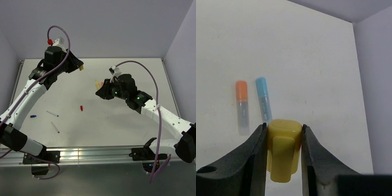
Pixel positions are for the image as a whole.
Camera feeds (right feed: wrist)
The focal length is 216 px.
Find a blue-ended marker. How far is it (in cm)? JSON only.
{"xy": [264, 99], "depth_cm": 50.6}
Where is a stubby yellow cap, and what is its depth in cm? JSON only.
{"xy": [283, 155], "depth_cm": 14.4}
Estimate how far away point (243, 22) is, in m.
0.515
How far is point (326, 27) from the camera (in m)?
0.712
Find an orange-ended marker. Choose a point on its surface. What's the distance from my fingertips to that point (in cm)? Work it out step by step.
Where the fingertips would meet: pixel (286, 130), depth ≈ 14.9 cm
Orange-ended marker: pixel (242, 106), depth ≈ 47.0 cm
Forward = object depth - fingertip depth = 47.0 - 14.9 = 32.1 cm
Right of the fingertips ≈ -10.9 cm
Down from the fingertips ≈ -1.4 cm
Total distance = sqrt(forward^2 + right^2 + down^2) = sqrt(32.1^2 + (-10.9)^2 + (-1.4)^2) = 33.9 cm
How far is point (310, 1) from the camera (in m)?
0.648
